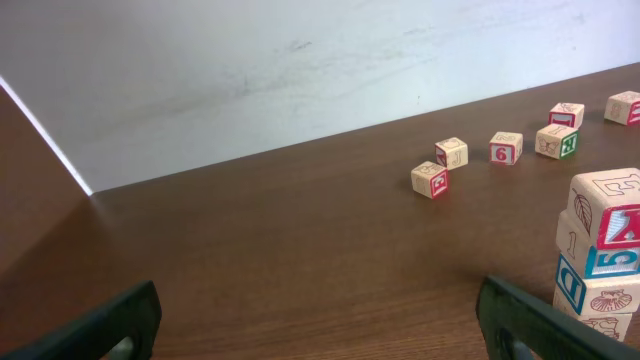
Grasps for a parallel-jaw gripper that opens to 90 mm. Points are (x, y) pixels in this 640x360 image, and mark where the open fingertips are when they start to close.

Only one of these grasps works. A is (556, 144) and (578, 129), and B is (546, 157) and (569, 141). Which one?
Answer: B

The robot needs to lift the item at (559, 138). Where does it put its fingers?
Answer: [[530, 138], [581, 160]]

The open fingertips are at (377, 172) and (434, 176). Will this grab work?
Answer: No

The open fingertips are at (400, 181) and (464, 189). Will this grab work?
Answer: Yes

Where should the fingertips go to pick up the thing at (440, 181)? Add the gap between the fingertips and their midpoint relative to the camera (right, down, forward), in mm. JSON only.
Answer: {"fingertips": [[407, 188], [453, 183]], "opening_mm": 54, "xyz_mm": [135, 6, 399]}

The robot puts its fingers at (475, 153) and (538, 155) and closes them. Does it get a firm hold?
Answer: Yes

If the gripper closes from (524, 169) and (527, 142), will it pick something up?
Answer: No

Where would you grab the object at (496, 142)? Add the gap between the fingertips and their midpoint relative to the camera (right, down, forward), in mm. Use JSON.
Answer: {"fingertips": [[484, 151], [529, 157]], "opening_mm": 53, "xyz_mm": [238, -34, 415]}

